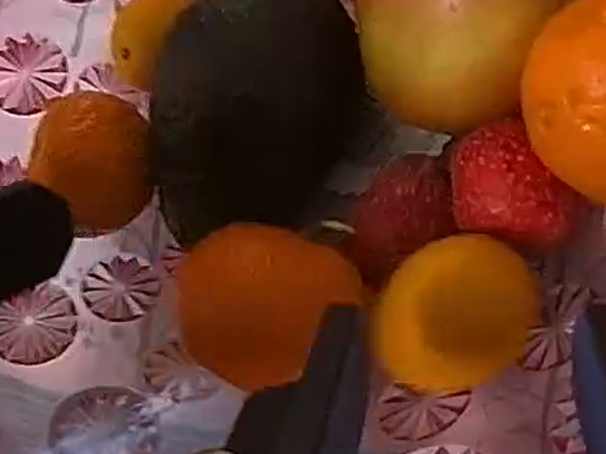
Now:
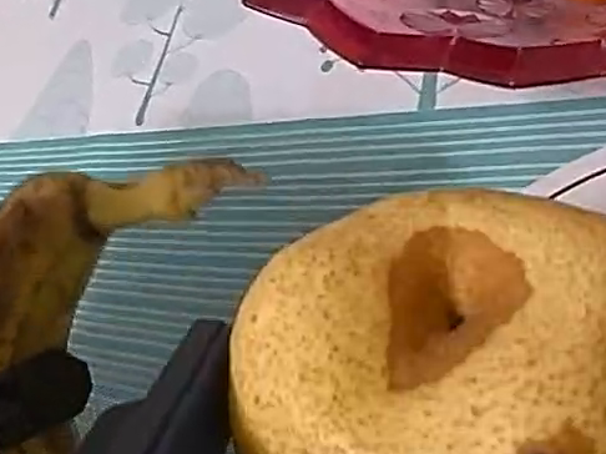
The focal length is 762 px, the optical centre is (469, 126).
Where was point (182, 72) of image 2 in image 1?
out of view
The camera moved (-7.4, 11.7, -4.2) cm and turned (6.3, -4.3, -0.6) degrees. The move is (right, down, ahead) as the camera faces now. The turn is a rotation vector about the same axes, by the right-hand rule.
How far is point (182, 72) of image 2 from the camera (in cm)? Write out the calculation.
Same point in image 1: out of view, so can't triangulate
Estimated depth ≈ 29.5 cm
